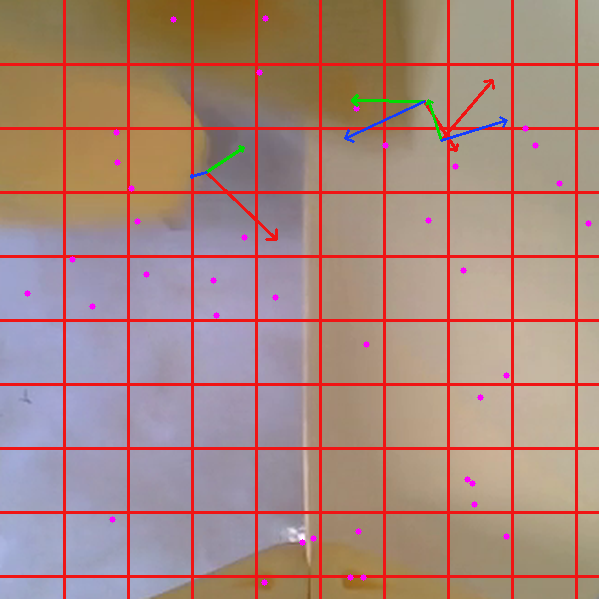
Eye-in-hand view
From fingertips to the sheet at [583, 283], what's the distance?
7.3 centimeters
